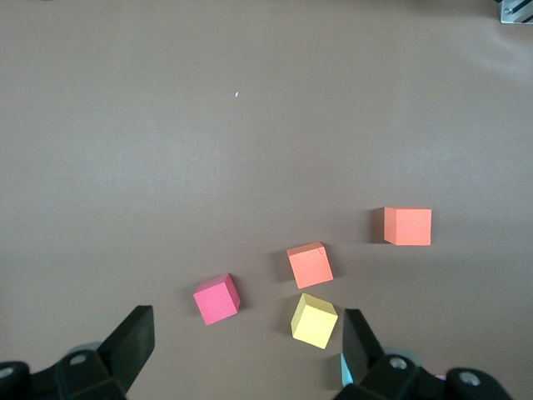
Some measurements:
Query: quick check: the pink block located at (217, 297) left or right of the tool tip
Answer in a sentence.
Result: To center on the pink block located at (217, 297), the arm must translate left.
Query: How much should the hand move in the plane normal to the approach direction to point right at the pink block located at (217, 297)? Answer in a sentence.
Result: Aligning the claw with the pink block located at (217, 297) in the end effector's frame takes 0.079 m to the left and 0.134 m down.
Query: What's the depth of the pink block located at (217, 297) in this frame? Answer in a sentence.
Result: The depth of the pink block located at (217, 297) is 0.555 m.
